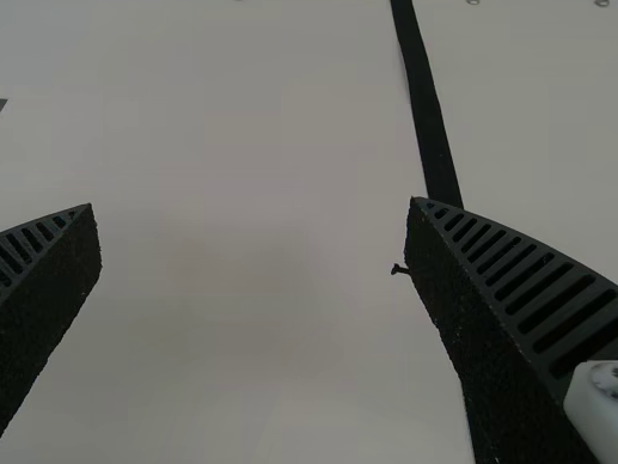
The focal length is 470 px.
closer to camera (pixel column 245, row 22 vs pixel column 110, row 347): Pixel column 110, row 347.
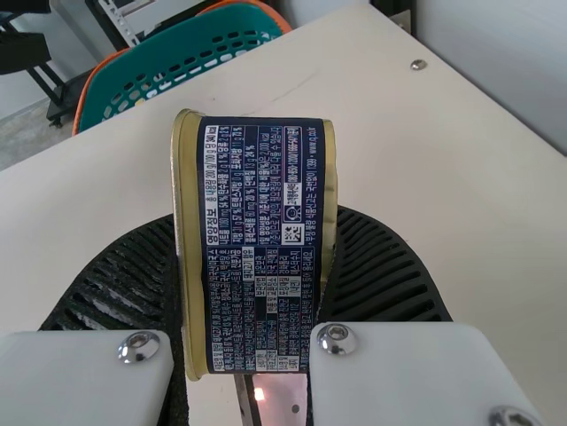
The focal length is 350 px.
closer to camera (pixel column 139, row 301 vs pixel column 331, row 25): Pixel column 139, row 301.
